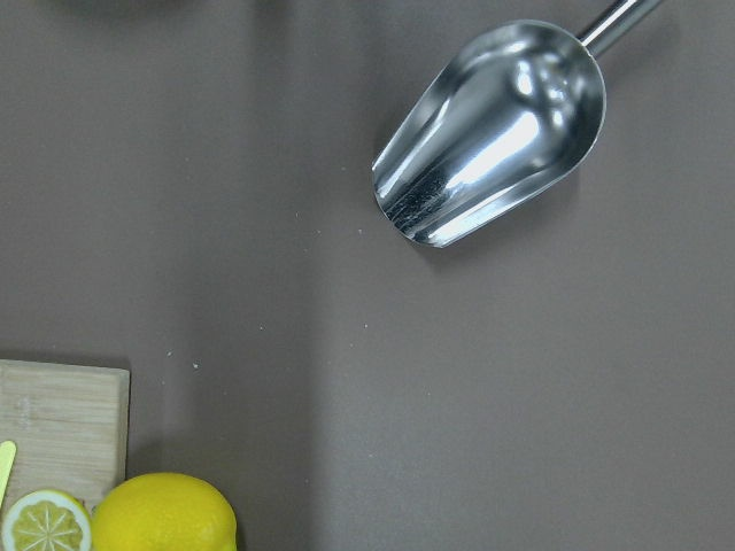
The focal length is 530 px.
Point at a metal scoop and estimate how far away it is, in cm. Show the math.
Location: (495, 133)
Edges: (463, 48), (578, 164)
Size in pixels = sqrt((578 - 463)**2 + (164 - 48)**2) = 163 px
Physical size ~ 9.7 cm
Depth = focal length * physical size / size in pixels = 530 * 9.7 / 163 = 31.5 cm
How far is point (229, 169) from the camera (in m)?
0.36
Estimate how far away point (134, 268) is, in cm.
36.2
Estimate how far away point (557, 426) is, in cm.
35.2
